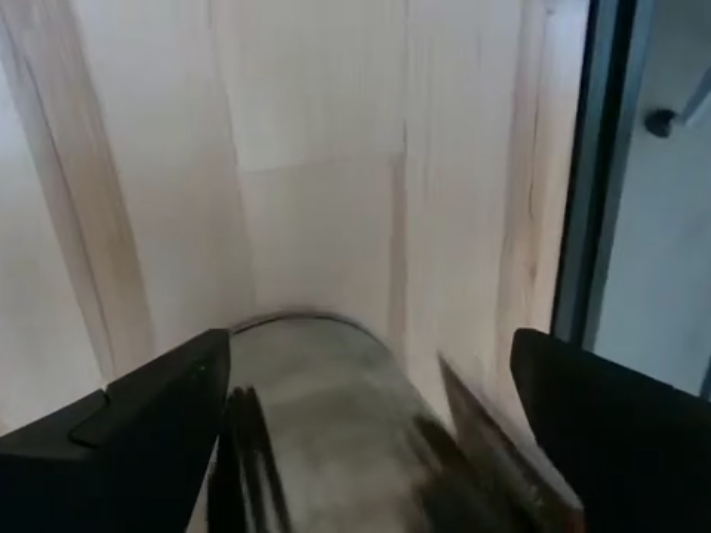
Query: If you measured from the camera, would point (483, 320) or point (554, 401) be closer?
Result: Point (554, 401)
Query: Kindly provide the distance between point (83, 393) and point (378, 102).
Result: Approx. 112 mm
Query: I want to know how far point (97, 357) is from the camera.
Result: Approx. 124 mm
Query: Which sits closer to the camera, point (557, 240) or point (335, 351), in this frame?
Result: Point (335, 351)
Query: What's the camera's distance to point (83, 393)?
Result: Approx. 126 mm
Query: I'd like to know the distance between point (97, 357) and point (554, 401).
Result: Approx. 111 mm
